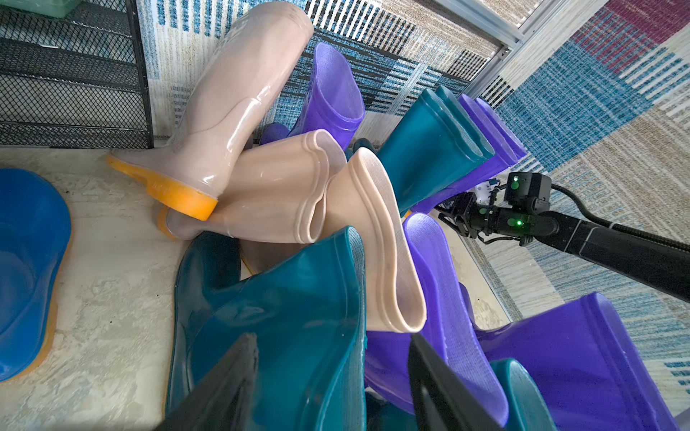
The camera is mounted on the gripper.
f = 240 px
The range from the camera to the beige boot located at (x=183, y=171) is 11 inches.
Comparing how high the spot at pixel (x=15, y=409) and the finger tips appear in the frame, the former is lower.
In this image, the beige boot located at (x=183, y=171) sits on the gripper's left.
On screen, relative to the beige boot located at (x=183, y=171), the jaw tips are lower.
